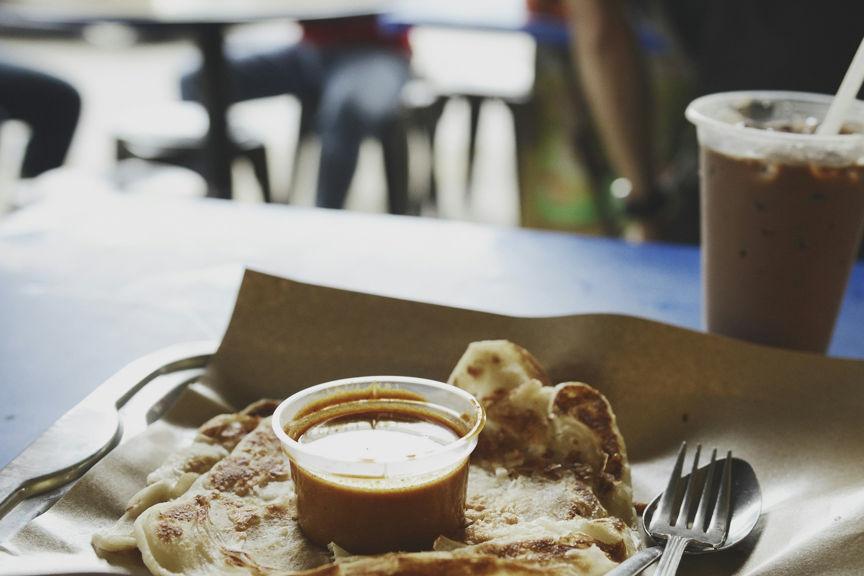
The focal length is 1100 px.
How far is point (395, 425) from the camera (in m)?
0.428
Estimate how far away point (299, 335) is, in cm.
51.4
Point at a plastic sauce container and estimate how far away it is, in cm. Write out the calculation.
Location: (378, 461)
Edges: (290, 461), (468, 461)
Span in the image = 468 - 290 = 178 px
True span ≈ 6.3 cm
Distance from the camera = focal length · true span / span in the image = 1100 · 6.3 / 178 = 38.9 cm
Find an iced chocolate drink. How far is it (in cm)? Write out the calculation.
Location: (784, 211)
Edges: (764, 342), (801, 95)
Span in the image = √((801 - 764)² + (342 - 95)²) = 250 px
True span ≈ 11.4 cm
Distance from the camera = focal length · true span / span in the image = 1100 · 11.4 / 250 = 50.2 cm
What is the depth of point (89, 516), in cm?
39.9
